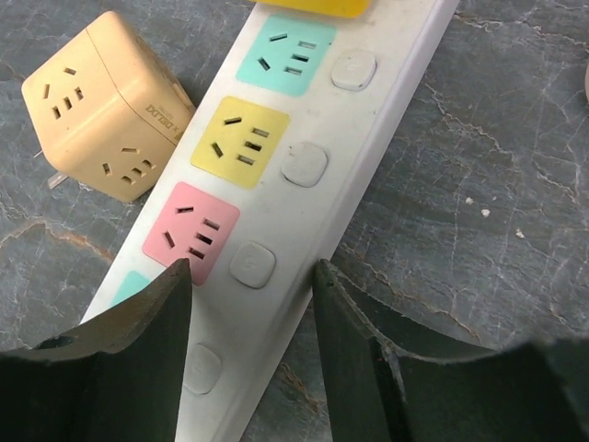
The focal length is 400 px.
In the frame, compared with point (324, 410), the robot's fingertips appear higher.
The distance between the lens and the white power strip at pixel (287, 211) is 5.8 in.
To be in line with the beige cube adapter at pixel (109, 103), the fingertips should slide 2.2 in left.
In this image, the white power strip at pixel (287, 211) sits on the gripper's right.
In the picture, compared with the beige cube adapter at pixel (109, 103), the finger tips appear lower.
